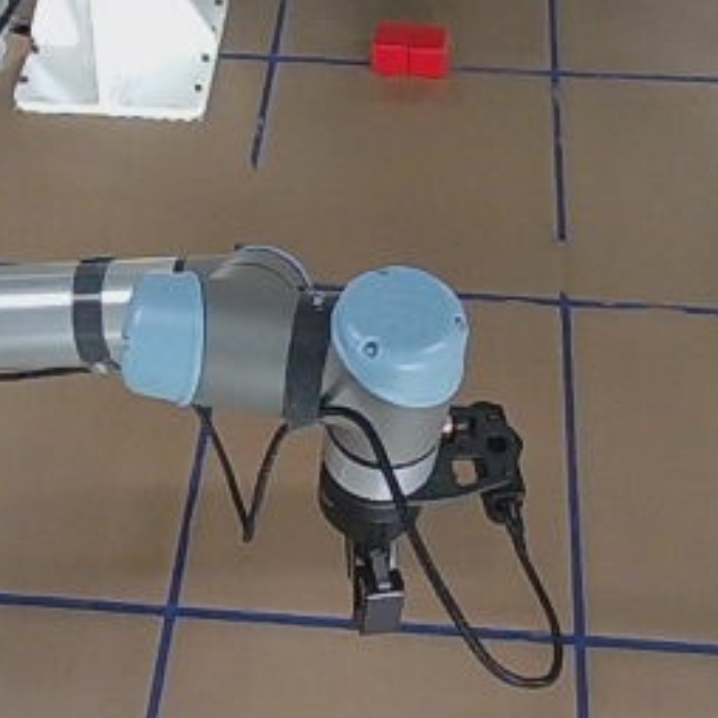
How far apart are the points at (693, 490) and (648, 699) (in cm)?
22.9
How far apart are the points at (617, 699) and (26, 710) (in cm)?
55.0
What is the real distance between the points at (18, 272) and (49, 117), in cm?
74.8
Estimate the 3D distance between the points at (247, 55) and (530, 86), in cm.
40.2
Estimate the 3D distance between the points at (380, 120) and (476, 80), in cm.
15.7
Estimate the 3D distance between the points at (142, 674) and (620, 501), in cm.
50.8
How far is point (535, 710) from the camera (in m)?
0.97
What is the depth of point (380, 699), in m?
0.97
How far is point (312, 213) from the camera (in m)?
1.32
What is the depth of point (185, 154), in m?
1.38
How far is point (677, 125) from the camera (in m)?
1.41
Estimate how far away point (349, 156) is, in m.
1.37
